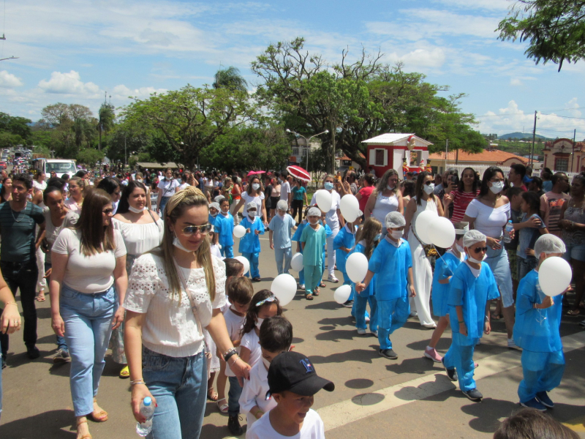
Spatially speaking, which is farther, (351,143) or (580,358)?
(351,143)

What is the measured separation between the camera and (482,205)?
5.64m

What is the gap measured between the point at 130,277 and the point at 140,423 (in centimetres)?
69

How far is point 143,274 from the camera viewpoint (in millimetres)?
2329

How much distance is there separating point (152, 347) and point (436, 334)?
3.41 m

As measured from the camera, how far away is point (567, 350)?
5.24 metres

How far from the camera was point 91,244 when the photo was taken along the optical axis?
3.61m

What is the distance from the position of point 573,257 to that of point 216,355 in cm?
546

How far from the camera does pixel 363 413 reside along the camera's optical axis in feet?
13.0

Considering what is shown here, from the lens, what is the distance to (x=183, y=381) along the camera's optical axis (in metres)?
2.43

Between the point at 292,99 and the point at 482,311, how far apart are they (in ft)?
127

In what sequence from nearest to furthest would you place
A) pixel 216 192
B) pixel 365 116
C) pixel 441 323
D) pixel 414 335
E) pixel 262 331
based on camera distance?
1. pixel 262 331
2. pixel 441 323
3. pixel 414 335
4. pixel 216 192
5. pixel 365 116

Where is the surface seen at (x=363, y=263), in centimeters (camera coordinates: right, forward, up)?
(77, 490, -47)

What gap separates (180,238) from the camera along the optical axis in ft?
7.82

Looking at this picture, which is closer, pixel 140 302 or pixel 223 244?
pixel 140 302

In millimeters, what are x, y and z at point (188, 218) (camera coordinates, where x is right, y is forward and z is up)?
(-530, 2351, 6)

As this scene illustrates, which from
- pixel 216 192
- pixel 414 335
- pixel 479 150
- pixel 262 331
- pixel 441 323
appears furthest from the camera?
pixel 479 150

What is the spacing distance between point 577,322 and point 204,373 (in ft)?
18.9

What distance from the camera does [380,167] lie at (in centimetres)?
3723

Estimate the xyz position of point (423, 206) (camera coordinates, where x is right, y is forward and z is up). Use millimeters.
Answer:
(1843, 6323, 181)

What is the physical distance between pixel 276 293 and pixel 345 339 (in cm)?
181

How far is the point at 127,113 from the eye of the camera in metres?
36.1

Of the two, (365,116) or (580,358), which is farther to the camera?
(365,116)
